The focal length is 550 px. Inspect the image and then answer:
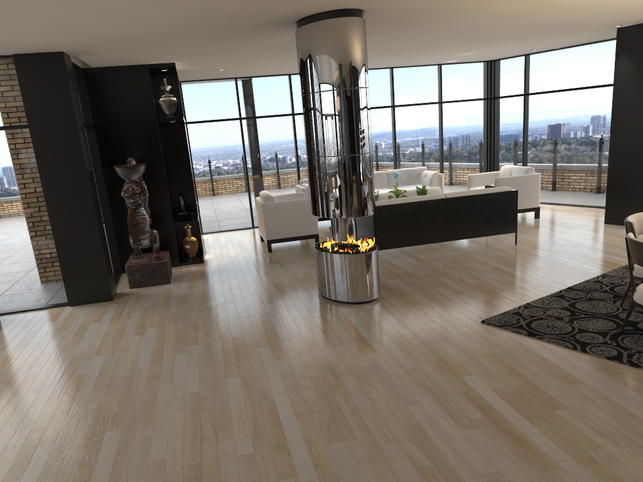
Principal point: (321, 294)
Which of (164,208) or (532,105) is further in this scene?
(532,105)

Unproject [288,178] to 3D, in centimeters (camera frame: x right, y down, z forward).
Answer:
(-63, -223, 1067)

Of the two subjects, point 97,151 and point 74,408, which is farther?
point 97,151

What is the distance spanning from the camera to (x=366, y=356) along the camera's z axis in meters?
4.38

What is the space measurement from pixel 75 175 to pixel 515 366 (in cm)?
498

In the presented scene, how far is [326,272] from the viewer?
575 centimetres

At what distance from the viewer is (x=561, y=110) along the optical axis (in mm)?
9960

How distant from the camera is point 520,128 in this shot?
1074cm

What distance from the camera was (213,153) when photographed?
1025 cm

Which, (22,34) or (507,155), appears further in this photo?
(507,155)

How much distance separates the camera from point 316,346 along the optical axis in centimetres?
467

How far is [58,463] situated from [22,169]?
4.06m

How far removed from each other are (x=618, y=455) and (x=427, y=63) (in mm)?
9161

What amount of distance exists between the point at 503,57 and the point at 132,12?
8.21 meters

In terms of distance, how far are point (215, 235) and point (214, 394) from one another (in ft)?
22.1

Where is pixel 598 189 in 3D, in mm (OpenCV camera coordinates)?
(4857, -1831, 9733)

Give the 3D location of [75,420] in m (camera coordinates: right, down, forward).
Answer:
(-1.67, 0.86, 3.76)

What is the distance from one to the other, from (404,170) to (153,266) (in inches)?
224

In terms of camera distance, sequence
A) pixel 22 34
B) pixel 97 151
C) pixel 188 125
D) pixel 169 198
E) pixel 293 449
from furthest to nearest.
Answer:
pixel 188 125
pixel 169 198
pixel 97 151
pixel 22 34
pixel 293 449

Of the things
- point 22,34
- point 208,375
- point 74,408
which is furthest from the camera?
point 22,34

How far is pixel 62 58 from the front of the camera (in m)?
5.79

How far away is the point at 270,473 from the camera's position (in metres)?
2.99

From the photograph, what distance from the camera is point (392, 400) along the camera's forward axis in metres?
3.66
